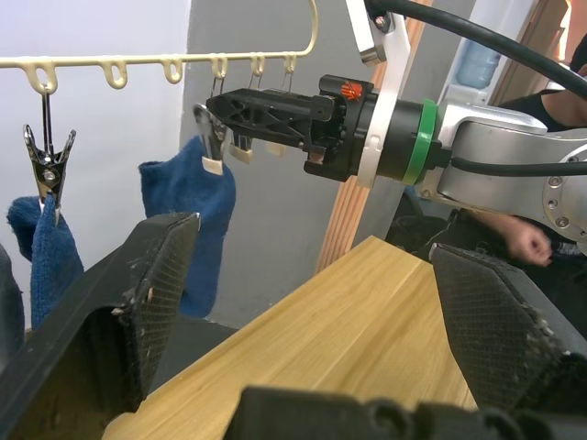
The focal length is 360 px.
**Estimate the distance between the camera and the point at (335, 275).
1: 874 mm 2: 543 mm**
2

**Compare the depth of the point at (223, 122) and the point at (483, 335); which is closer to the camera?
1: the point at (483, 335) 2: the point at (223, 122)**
1

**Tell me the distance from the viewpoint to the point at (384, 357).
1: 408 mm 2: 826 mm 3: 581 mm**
1

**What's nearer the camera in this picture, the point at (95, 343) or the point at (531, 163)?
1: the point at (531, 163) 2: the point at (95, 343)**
2

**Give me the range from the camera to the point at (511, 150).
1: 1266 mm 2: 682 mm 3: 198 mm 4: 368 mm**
3

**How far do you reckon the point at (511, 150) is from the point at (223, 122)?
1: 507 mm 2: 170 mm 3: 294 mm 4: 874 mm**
2

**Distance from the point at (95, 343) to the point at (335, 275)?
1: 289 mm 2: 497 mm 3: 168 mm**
2

